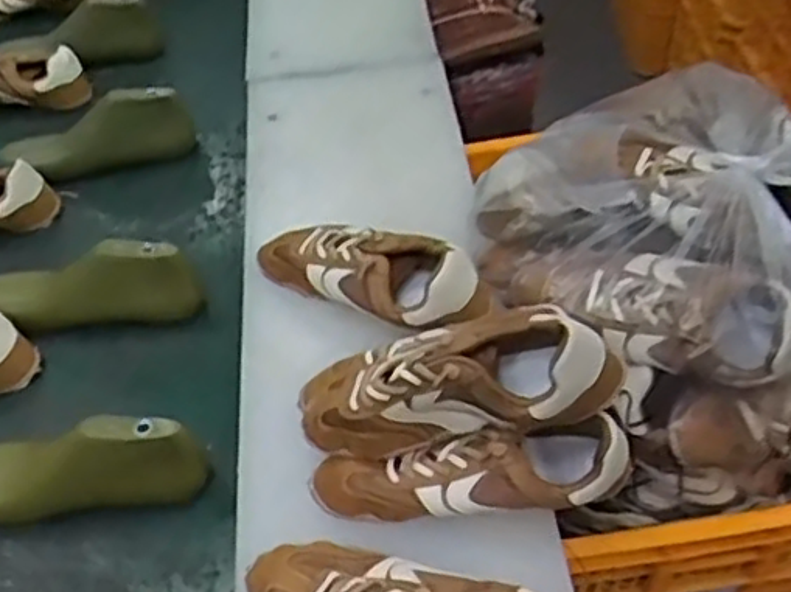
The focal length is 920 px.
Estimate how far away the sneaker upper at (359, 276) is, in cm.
84.8
